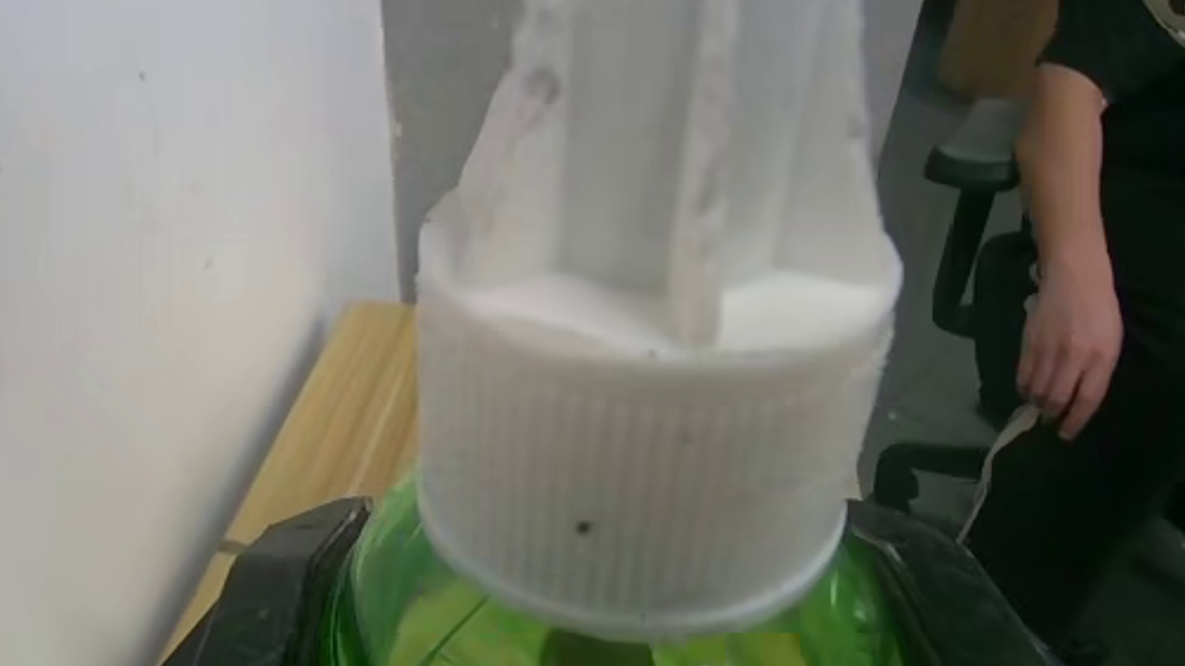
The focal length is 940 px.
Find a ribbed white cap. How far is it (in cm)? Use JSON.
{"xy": [650, 456], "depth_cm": 5.4}
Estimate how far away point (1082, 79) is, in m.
0.86
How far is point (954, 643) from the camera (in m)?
0.07
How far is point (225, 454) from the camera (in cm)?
48.6
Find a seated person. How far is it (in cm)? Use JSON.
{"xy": [1089, 234], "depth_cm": 85.1}
